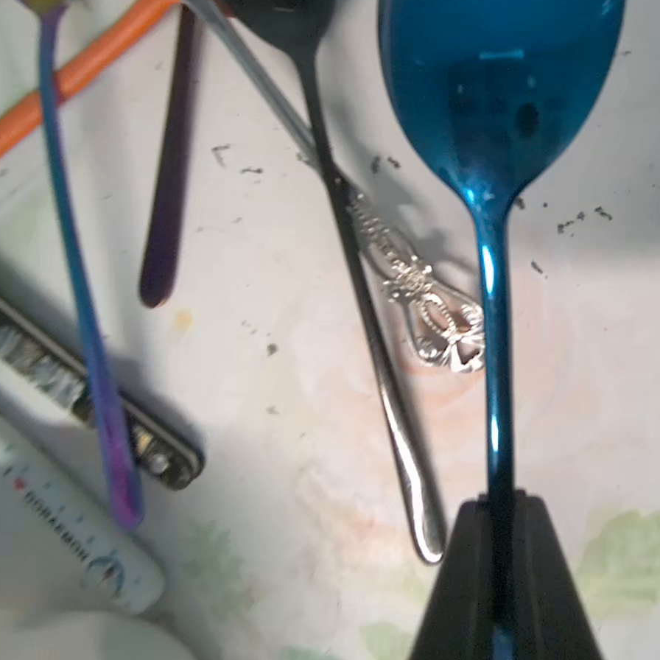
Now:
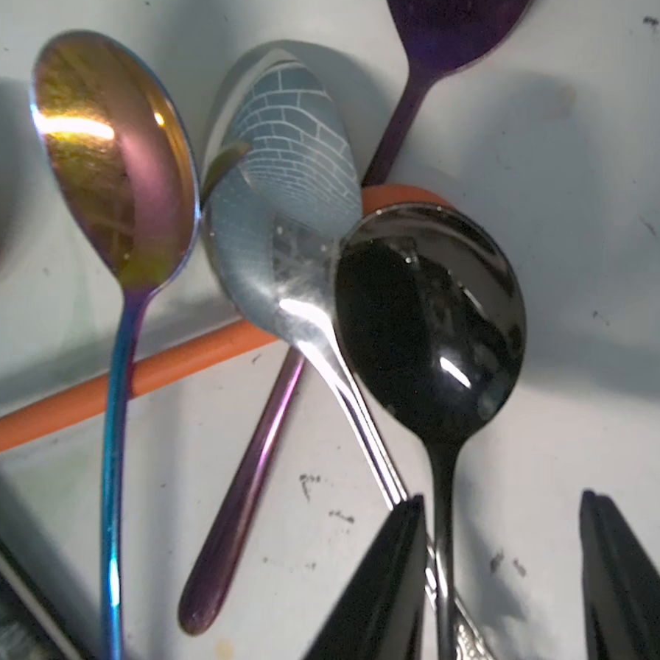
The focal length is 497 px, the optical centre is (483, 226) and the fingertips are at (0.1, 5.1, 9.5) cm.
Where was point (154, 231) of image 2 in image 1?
out of view
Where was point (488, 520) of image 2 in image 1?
[363, 131]
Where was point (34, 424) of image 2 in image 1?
out of view
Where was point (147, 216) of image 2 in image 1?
out of view
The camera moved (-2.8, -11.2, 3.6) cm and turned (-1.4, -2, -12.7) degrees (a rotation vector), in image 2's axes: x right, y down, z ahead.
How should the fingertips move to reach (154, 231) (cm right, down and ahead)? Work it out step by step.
In image 1: out of view, so can't triangulate
Depth ≈ 11.6 cm
Right of the camera = (x - centre x) * depth / focal length = (154 - 483) * 11.6 / 497 = -7.7 cm
Down from the camera = (y - centre y) * depth / focal length = (231 - 226) * 11.6 / 497 = 0.1 cm
From the fingertips = (right, down, depth) - fingertips = (-7.7, 0.1, 11.6) - (0.1, 5.1, 9.5) = (-7.8, -5.0, 2.1) cm
If I closed now, would that point be between the fingertips? no
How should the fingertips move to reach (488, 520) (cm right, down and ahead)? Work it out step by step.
In image 1: (363, 131)
Lens distortion: small
With the camera's turn undone = (363, 131) rotated by (1.4, 2, 12.7) degrees = (405, 97)
Shift in y = 97 - 520 = -423 px
Pixels from centre = 97 - 226 = -129 px
Depth = (focal length * move down - pixels from centre * move ahead) / shift = (497 * (-11.2) - (-129) * 3.6) / (-423) = (-5566.4 - (-464.4)) / (-423) = -5102 / (-423) = 12.1 cm
Right of the camera ≈ 0.1 cm
Down from the camera ≈ 6.7 cm
From the fingertips = (right, down, depth) - fingertips = (0.1, 6.7, 12.1) - (0.1, 5.1, 9.5) = (0.0, 1.6, 2.6) cm
If I closed now, would that point be between the fingertips? no
